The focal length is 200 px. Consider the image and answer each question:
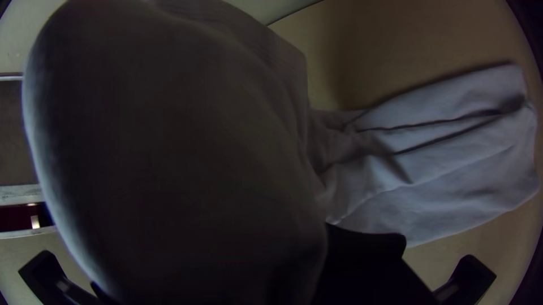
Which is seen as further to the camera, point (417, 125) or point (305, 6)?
point (305, 6)

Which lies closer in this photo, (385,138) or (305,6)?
(385,138)

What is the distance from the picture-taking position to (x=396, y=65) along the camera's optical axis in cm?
19.0

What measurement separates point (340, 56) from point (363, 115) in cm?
9.1

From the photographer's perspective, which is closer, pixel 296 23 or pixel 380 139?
pixel 380 139

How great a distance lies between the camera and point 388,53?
0.194m

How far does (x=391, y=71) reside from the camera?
7.70 inches

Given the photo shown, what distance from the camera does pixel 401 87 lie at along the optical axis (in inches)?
7.49

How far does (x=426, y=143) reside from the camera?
0.543ft

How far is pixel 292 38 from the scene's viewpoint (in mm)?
271

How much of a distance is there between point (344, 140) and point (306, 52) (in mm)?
144

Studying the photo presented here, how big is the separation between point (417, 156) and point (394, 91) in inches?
3.44

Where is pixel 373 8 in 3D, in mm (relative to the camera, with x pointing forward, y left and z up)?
(194, -172, 222)

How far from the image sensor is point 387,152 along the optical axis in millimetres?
204

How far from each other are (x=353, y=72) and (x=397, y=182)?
0.155 meters

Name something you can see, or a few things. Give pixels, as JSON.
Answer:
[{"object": "t-shirt", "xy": [187, 141]}]

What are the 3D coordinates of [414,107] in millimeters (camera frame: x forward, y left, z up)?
(166, -177, 54)

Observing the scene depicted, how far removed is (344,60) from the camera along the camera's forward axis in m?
0.230
